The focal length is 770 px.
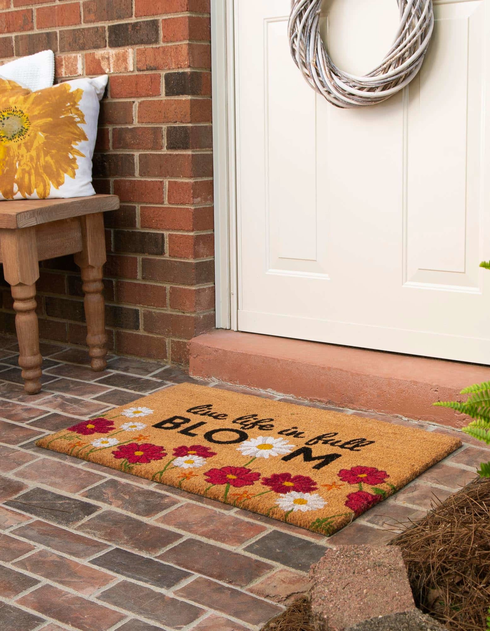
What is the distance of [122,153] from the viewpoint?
3041mm

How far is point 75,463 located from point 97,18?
1.75 m

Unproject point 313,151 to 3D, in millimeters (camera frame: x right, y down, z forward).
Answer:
(239, -574, 2701)

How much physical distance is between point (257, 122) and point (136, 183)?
21.7 inches

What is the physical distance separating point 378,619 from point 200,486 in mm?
850

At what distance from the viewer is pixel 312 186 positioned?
2729 mm

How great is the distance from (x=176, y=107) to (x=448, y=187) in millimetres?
1041

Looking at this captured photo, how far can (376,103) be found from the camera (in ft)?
8.14

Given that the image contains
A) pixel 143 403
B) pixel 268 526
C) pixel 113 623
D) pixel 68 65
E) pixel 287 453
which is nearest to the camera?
pixel 113 623

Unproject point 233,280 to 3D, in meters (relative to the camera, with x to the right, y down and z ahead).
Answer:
(-0.04, -0.14, 2.99)

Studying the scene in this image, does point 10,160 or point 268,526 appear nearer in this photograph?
point 268,526

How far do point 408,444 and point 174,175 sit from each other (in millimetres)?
1344

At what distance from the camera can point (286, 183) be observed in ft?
9.14

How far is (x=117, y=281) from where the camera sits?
3.16 metres

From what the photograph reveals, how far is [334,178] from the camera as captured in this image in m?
2.67

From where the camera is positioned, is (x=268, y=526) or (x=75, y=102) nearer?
(x=268, y=526)

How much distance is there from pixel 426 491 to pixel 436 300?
0.77 meters

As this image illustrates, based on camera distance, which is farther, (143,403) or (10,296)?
(10,296)

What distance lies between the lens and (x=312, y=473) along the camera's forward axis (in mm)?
2045

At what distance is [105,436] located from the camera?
2340 millimetres

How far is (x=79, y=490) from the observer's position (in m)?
2.03

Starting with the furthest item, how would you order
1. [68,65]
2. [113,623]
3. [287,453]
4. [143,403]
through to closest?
1. [68,65]
2. [143,403]
3. [287,453]
4. [113,623]

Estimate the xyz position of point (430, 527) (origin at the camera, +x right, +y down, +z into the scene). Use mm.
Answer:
(363, 416, 1515)
